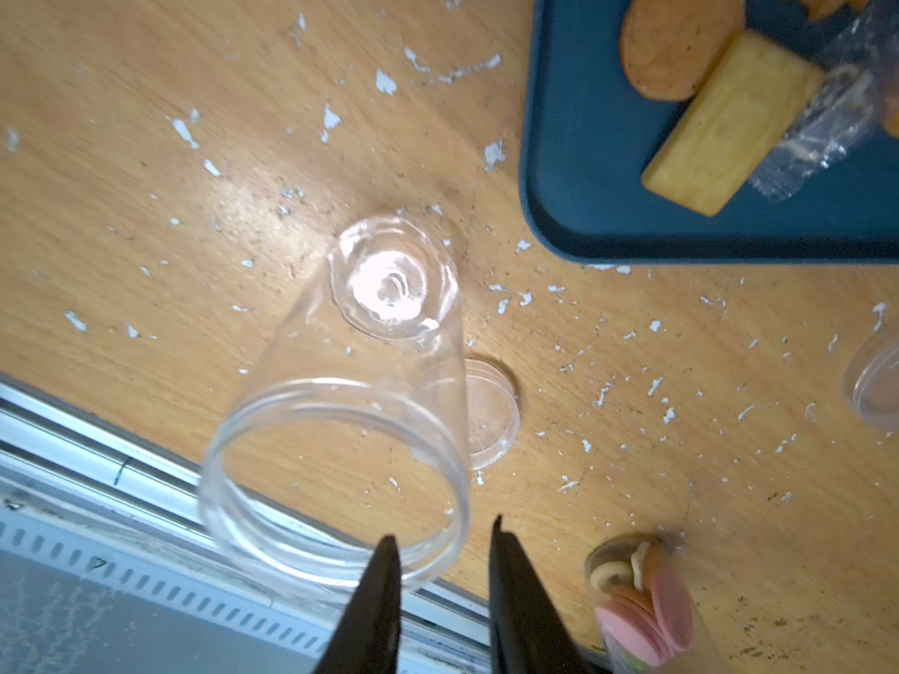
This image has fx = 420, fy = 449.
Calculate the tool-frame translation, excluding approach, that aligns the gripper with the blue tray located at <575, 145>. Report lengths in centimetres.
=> Right by 5.5 cm, then up by 7.2 cm
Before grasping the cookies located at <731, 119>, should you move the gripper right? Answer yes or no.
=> Yes
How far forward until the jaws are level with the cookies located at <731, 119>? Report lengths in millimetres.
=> 109 mm
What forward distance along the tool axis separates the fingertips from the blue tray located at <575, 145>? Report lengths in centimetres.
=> 12.0 cm
